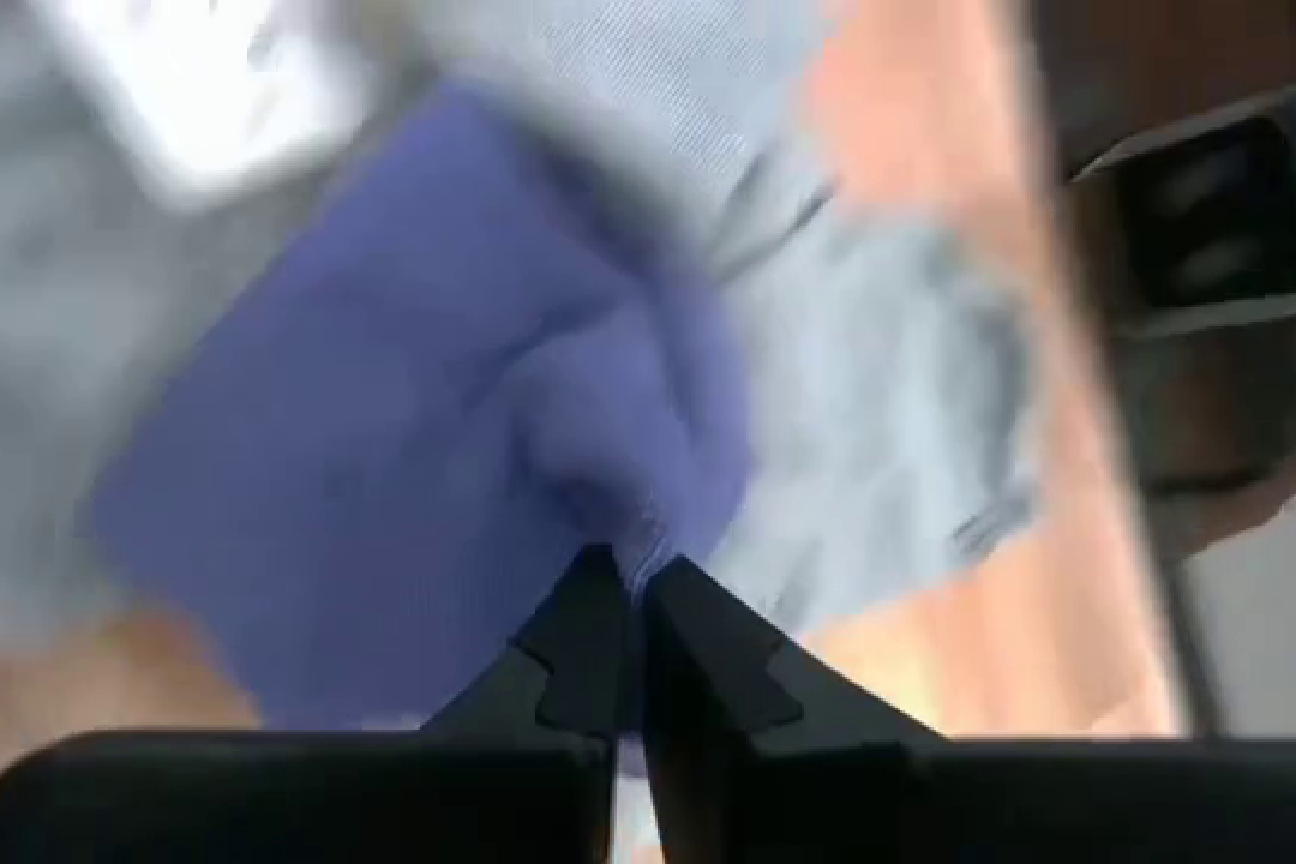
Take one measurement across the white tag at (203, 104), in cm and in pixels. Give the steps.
Real span ≈ 3.6 cm
Edge pixels: (97, 104), (368, 104)
Apparent span = 368 - 97 = 271 px
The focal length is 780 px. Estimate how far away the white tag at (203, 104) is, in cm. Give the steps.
Depth = focal length * real span / apparent span = 780 * 3.6 / 271 = 10.4 cm
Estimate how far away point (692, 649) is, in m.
0.072
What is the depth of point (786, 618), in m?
0.155
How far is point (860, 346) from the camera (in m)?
0.164
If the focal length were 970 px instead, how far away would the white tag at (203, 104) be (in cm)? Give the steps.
Depth = focal length * real span / apparent span = 970 * 3.6 / 271 = 12.9 cm
